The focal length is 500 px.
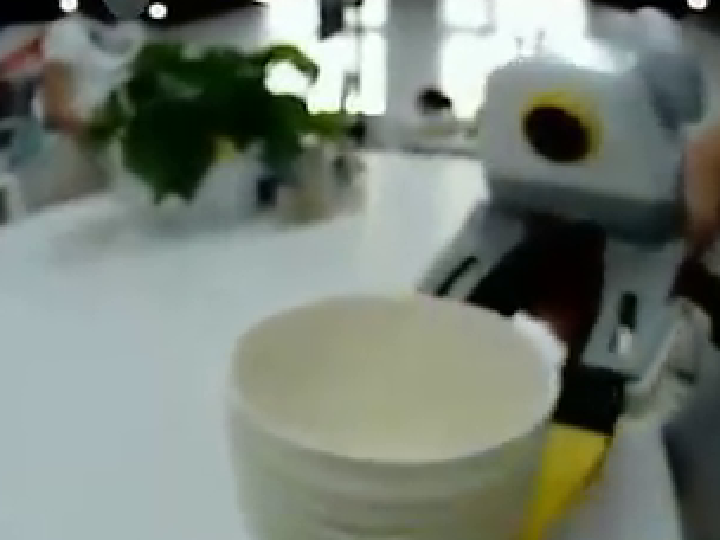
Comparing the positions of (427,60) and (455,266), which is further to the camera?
(427,60)

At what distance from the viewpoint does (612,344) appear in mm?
153

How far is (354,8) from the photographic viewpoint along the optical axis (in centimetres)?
195.8

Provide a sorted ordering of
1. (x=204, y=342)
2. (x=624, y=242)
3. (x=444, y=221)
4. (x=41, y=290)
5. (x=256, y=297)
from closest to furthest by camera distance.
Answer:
(x=624, y=242)
(x=204, y=342)
(x=256, y=297)
(x=41, y=290)
(x=444, y=221)

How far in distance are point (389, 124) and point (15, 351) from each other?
550.7 cm

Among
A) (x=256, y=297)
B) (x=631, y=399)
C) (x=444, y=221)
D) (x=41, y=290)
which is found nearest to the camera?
(x=631, y=399)

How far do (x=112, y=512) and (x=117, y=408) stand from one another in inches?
3.79

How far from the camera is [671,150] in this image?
14.9cm

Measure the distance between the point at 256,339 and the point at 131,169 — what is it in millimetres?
715

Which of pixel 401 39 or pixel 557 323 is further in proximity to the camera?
pixel 401 39

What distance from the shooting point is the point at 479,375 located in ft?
0.40

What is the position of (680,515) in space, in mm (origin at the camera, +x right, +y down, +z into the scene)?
(168, 117, 199)

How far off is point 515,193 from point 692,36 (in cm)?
560.2

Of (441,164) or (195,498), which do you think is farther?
(441,164)

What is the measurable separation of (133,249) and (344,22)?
5.388 feet

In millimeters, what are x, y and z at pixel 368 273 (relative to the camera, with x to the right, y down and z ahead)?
(9, 4, 530)

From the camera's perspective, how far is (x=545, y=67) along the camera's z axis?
0.16 metres

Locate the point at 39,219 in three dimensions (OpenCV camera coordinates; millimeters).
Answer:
(-722, -152, 982)

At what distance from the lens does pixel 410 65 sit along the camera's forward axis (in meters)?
5.33

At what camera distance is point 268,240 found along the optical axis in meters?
0.66

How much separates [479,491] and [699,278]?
0.16m

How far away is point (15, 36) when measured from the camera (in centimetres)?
415.1

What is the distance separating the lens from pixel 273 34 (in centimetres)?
549.4
